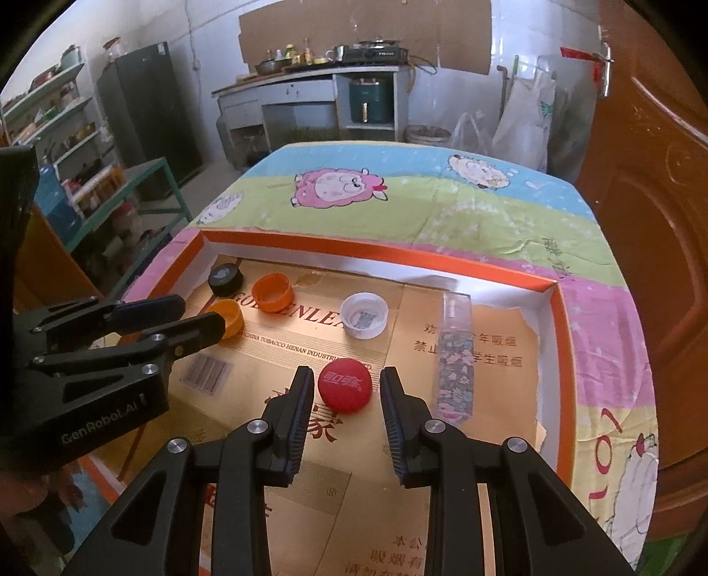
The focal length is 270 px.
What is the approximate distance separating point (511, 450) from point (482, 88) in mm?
1929

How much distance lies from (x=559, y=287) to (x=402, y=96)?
1526 millimetres

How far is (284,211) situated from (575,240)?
335 millimetres

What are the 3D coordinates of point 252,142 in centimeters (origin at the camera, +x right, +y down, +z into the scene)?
(-68.7, -113.4, 160.8)

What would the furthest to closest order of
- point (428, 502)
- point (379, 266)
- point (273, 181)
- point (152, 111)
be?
point (152, 111)
point (273, 181)
point (379, 266)
point (428, 502)

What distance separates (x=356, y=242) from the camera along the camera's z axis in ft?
0.609

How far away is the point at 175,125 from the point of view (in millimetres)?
1717

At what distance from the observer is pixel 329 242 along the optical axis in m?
0.192

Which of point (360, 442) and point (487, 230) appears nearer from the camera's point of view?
point (360, 442)

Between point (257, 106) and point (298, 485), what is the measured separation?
182.9 centimetres

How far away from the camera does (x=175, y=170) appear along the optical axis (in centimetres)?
194.2

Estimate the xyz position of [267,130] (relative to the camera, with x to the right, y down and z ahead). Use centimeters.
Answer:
(-52.2, -109.7, 143.2)

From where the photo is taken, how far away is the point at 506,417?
0.426 feet

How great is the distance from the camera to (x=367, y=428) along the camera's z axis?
137 mm

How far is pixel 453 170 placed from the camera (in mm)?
319

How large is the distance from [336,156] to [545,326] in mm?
364

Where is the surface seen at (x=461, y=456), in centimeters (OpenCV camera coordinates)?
(3.1, 4.2, 6.2)

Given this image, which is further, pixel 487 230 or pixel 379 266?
pixel 487 230

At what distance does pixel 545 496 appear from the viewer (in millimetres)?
43

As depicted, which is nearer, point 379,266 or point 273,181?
point 379,266

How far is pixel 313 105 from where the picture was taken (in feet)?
4.769

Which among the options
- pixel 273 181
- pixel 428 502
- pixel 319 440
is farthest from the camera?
pixel 273 181
